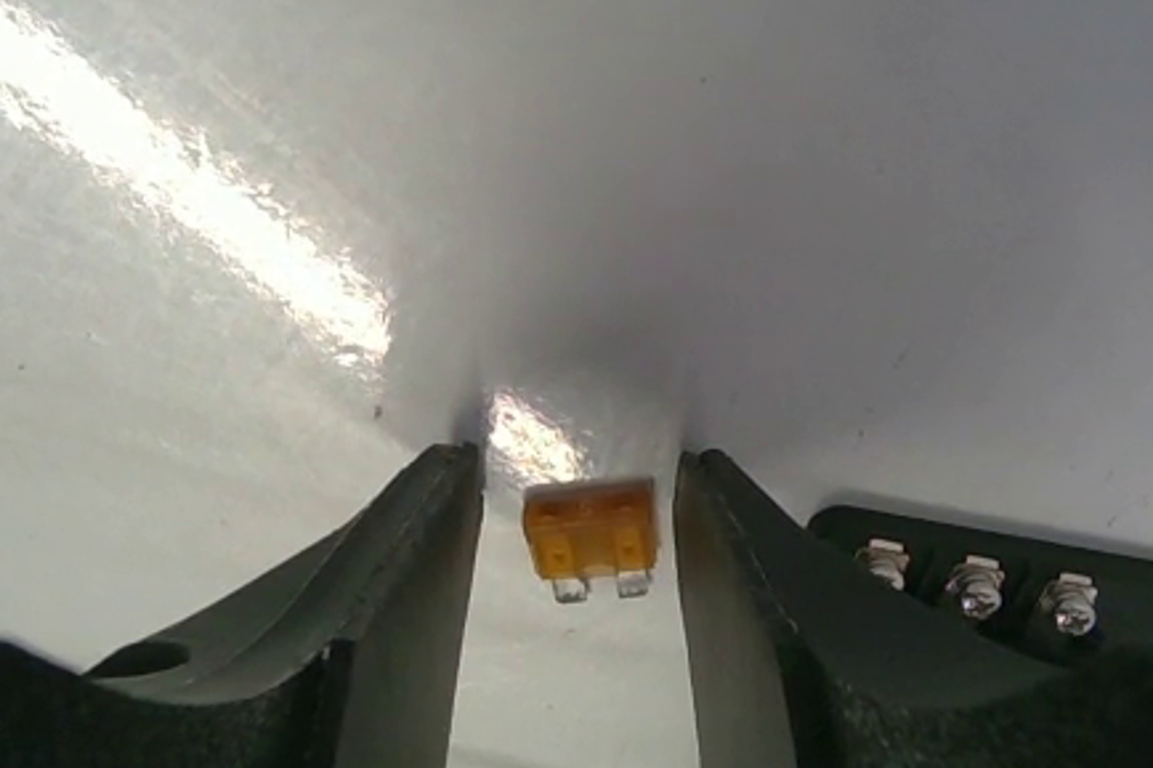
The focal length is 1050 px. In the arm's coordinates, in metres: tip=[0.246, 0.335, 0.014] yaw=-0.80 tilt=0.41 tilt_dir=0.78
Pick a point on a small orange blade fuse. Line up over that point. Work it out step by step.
Small orange blade fuse: at (588, 527)
Spot straight below the gripper: (554, 467)
Error right in the picture ~ 0.005 m
Error up in the picture ~ -0.006 m
Picture right, in the arm's axes = (cos(yaw), sin(yaw)) = (cos(-0.80), sin(-0.80)) = (0.697, -0.717)
Picture up, in the arm's axes = (-sin(yaw), cos(yaw)) = (0.717, 0.697)
Move = error right * picture right + error up * picture up = 0.005 * (0.697, -0.717) + (-0.006) * (0.717, 0.697) = (-0.001, -0.008) m
Goal = tip + move = (0.246, 0.335) + (-0.001, -0.008) = (0.245, 0.327) m
Length of the move = sqrt((-0.001)**2 + (-0.008)**2) = 0.008 m
Lined up before the move (within 0.02 m)? 0.008 < 0.02, so yes
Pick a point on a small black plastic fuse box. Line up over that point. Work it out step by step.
Small black plastic fuse box: at (1119, 591)
Spot straight below the gripper: (554, 467)
Error right in the picture ~ 0.083 m
Error up in the picture ~ -0.019 m
Picture right, in the arm's axes = (cos(yaw), sin(yaw)) = (cos(-0.80), sin(-0.80)) = (0.697, -0.717)
Picture up, in the arm's axes = (-sin(yaw), cos(yaw)) = (0.717, 0.697)
Move = error right * picture right + error up * picture up = 0.083 * (0.697, -0.717) + (-0.019) * (0.717, 0.697) = (0.044, -0.073) m
Goal = tip + move = (0.246, 0.335) + (0.044, -0.073) = (0.290, 0.262) m
Length of the move = sqrt(0.044**2 + (-0.073)**2) = 0.085 m
Lined up before the move (within 0.02 m)? 0.085 >= 0.02, so no
